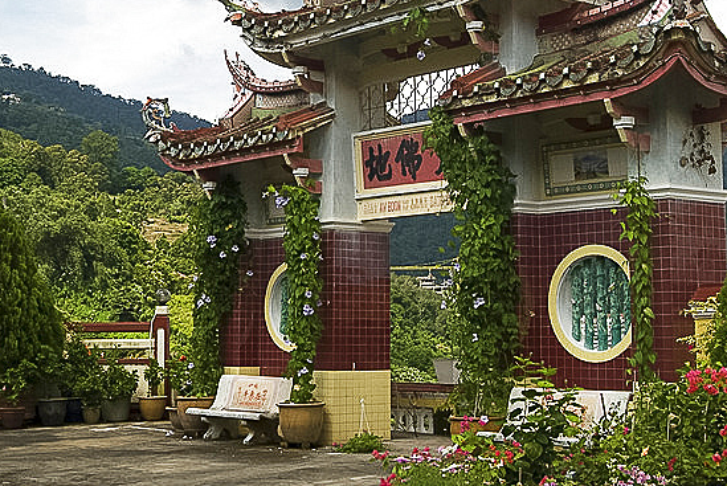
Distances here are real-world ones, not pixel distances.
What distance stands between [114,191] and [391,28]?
41.9m

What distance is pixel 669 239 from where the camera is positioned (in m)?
12.9

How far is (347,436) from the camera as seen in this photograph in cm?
1621

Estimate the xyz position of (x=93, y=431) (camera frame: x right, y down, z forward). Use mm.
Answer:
(-4371, 3039, 18899)

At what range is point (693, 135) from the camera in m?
13.2

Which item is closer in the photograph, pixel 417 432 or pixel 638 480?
pixel 638 480

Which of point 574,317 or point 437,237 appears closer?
point 574,317

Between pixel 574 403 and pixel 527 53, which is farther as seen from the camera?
pixel 527 53

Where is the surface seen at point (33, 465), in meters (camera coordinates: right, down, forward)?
(-3.96, 2.67, 14.03)

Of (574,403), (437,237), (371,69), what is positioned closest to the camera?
(574,403)

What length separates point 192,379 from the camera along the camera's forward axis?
18.1 m

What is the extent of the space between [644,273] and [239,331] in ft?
23.3

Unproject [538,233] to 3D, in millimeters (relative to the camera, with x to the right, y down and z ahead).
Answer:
(2100, -118, 14246)

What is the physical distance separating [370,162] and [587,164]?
11.3ft

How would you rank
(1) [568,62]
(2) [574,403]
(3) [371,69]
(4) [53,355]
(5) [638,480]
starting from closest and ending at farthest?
(5) [638,480]
(2) [574,403]
(1) [568,62]
(3) [371,69]
(4) [53,355]

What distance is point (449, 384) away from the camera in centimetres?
1849

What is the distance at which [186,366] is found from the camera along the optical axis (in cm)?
1856

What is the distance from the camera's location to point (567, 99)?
12985 mm

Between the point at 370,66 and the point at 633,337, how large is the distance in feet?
18.8

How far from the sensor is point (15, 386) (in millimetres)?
19152

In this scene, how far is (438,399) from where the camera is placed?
1775 cm

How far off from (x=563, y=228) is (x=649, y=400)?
4.94 meters

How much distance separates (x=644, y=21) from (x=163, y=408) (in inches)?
475
